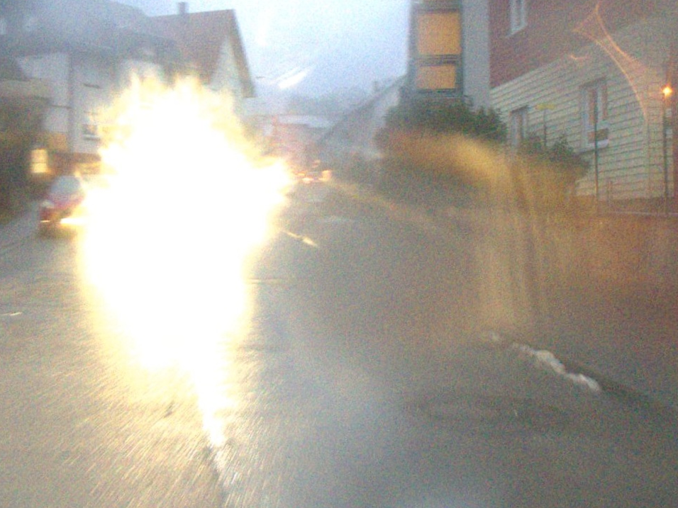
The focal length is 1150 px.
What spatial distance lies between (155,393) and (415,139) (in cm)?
1888

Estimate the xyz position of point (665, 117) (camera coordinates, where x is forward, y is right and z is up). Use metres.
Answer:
(18.59, 5.12, 2.06)

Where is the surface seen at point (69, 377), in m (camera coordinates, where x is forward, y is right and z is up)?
(8.54, -2.02, -0.89)

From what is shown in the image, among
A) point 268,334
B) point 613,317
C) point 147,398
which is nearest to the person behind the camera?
point 147,398

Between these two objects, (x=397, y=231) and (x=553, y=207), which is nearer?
(x=553, y=207)

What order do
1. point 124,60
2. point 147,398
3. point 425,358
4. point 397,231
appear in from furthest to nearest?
point 124,60
point 397,231
point 425,358
point 147,398

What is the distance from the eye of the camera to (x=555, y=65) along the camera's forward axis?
74.8 ft

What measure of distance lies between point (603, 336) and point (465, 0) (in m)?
27.0

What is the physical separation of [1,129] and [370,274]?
52.9ft

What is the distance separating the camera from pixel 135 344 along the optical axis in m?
10.4

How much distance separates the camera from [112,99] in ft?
209

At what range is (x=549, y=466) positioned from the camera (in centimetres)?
659

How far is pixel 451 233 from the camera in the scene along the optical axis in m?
23.1

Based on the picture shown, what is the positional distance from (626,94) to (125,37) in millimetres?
48590

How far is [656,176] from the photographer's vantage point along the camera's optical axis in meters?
18.6

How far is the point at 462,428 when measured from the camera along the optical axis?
7.43 m

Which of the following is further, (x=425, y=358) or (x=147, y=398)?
(x=425, y=358)

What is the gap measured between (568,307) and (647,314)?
863 mm

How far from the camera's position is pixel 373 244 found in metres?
24.0

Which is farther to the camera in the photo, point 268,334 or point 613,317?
point 613,317

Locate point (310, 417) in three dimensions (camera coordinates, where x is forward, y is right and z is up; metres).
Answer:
(7.48, -0.19, -1.01)

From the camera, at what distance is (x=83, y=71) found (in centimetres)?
6159

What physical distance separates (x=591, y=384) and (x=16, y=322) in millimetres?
5563
